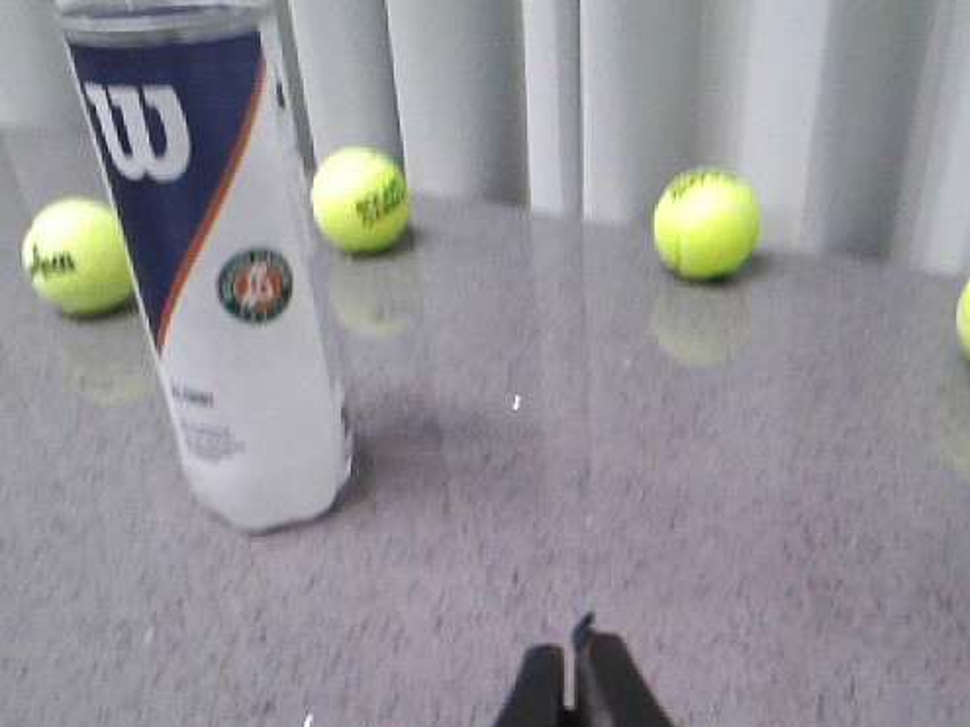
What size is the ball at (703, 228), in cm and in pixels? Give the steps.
Real size ~ 6.7 cm
Opposite edges: (676, 269), (736, 179)
Apparent size = sqrt((736 - 676)**2 + (269 - 179)**2) = 108 px
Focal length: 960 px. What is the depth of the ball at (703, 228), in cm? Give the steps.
Distance = focal length * real size / apparent size = 960 * 6.7 / 108 = 59.6 cm
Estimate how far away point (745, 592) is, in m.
0.387
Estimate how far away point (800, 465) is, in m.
0.462
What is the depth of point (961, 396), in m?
0.511
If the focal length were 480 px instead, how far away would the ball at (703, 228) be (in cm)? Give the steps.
Distance = focal length * real size / apparent size = 480 * 6.7 / 108 = 29.8 cm
